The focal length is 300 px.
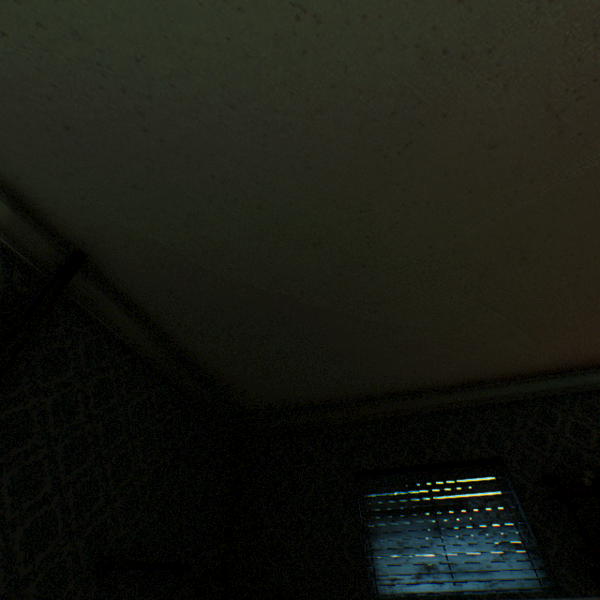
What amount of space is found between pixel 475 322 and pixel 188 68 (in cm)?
314

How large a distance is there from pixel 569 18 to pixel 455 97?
1.71ft

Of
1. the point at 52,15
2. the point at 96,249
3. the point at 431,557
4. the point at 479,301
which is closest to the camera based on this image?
the point at 52,15

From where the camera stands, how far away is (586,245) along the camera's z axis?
2.37 m

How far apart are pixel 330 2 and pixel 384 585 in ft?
15.6

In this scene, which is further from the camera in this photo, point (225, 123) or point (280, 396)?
point (280, 396)

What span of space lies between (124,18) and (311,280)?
1.86 m

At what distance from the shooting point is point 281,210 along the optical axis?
2.07m

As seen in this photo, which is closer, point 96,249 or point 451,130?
point 451,130

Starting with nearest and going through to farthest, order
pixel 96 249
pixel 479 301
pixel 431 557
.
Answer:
pixel 96 249
pixel 479 301
pixel 431 557

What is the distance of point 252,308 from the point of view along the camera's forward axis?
2799mm

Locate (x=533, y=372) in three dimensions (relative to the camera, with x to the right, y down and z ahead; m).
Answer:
(3.01, 0.93, 3.86)

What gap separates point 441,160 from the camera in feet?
6.07

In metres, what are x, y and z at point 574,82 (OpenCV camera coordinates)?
(1.44, -1.14, 1.58)

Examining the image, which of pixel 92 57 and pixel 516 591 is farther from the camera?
pixel 516 591

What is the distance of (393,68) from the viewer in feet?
4.95

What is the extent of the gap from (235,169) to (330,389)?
307cm

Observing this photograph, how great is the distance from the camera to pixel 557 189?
79.4 inches

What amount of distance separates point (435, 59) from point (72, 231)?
8.14ft

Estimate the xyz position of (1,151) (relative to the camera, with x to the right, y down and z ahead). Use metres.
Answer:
(-1.73, -0.86, 1.74)

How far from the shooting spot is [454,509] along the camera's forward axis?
338cm

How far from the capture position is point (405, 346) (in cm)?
333

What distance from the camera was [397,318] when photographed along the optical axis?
296cm
